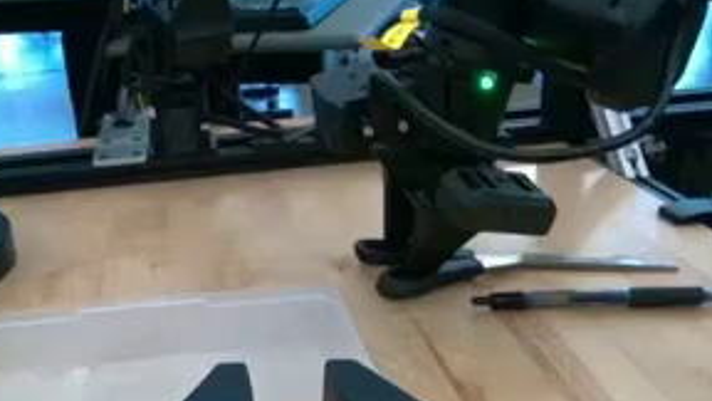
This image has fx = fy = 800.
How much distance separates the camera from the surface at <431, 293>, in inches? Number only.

20.6

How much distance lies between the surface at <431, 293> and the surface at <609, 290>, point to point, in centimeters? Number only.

10.3

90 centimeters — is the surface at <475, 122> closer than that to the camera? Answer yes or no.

Yes.

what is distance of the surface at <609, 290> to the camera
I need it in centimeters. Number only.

50.9

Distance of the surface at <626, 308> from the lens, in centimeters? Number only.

50.4

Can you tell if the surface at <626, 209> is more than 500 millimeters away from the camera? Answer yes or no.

Yes.

